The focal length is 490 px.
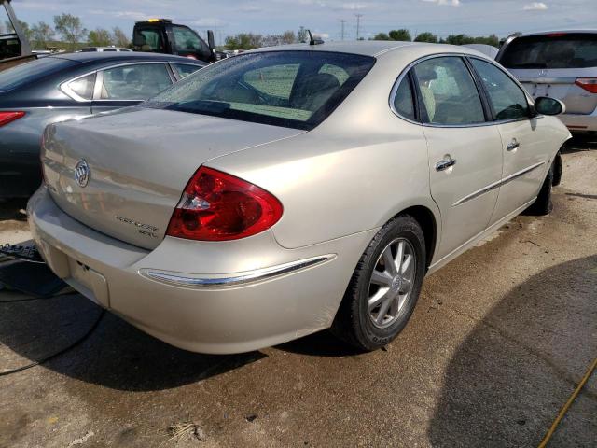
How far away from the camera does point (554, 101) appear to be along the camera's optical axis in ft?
12.4

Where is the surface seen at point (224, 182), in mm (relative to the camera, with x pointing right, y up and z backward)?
(-268, 150, -1786)

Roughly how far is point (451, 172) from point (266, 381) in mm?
1449

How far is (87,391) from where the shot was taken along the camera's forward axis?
2.25 m

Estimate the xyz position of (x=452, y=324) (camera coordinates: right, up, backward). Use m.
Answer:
(0.89, -0.58, -2.86)

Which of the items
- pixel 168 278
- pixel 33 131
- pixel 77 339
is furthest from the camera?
pixel 33 131

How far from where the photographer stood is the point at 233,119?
2.29 meters

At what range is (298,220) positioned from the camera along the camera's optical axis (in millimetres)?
1894

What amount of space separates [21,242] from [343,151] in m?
3.04

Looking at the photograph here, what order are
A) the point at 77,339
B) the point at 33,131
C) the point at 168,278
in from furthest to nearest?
the point at 33,131 > the point at 77,339 > the point at 168,278

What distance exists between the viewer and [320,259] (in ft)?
6.56

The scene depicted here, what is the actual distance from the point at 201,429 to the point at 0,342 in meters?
1.34

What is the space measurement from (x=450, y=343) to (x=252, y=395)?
43.8 inches

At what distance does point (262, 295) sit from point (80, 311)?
1602mm

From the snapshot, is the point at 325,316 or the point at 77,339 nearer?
the point at 325,316

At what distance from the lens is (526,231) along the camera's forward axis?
14.3 feet

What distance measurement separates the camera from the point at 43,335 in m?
2.68

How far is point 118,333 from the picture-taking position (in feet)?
8.87

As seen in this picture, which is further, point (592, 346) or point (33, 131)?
point (33, 131)

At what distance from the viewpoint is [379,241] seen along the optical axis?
224cm

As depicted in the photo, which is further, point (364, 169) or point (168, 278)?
point (364, 169)

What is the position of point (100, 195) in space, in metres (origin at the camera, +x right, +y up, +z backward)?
(-0.84, 0.12, -2.09)

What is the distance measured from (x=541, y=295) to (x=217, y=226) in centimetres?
240
